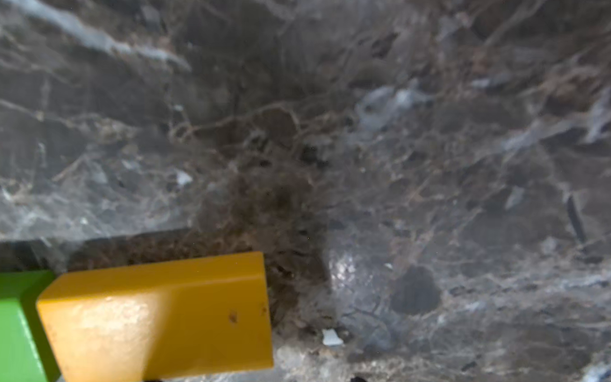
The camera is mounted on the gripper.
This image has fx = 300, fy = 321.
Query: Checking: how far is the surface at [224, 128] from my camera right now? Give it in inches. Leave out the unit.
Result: 3.1
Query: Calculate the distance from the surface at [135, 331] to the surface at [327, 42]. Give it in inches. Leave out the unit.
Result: 3.4
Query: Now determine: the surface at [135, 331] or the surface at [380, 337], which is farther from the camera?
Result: surface at [380, 337]
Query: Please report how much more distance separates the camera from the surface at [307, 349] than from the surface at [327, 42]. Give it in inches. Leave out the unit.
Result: 0.9
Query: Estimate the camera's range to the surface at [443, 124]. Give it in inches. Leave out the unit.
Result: 3.5
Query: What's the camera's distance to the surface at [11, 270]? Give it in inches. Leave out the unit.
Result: 3.0
